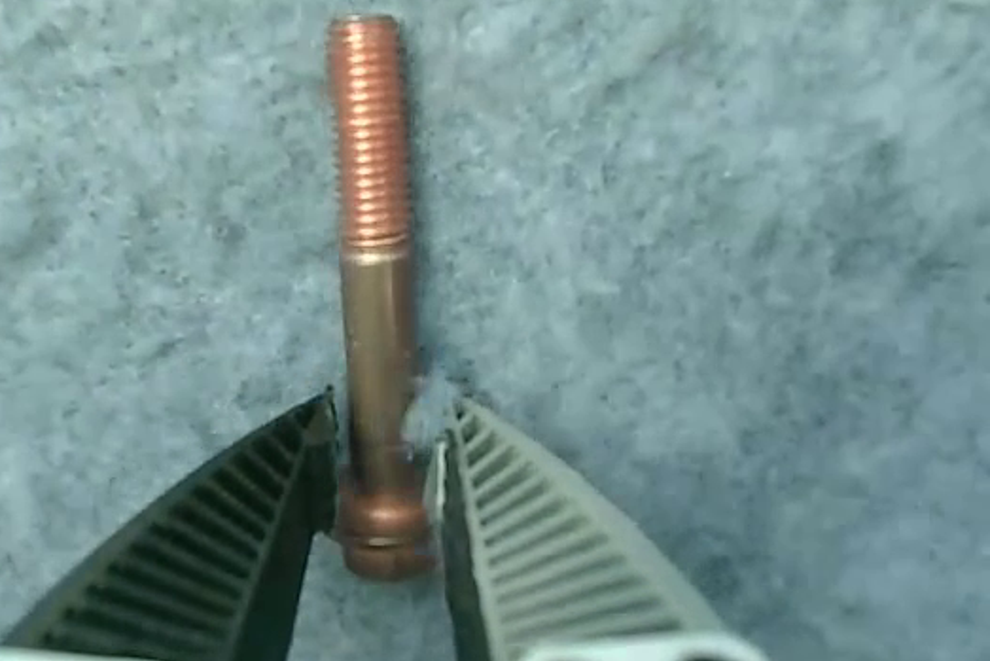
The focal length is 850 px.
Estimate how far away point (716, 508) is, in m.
0.128
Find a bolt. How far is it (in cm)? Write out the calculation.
Location: (371, 264)
Opposite edges: (360, 17), (385, 579)
Size in the image = √((385 - 360)² + (579 - 17)²) = 563 px
Actual size ≈ 7.3 cm
Depth = focal length × actual size / size in the image = 850 × 7.3 / 563 = 11.0 cm
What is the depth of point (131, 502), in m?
0.133
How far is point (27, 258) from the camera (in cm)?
12.1
